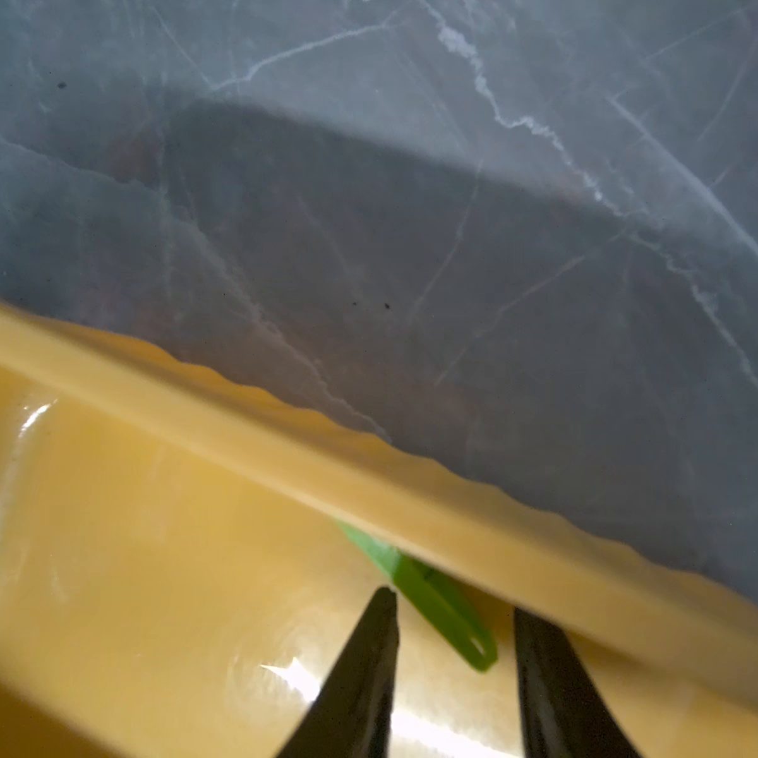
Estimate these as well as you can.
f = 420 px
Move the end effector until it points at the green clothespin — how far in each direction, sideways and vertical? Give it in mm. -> The move is 5 millimetres to the left and 0 millimetres up.
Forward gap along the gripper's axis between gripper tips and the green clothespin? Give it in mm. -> About 7 millimetres.
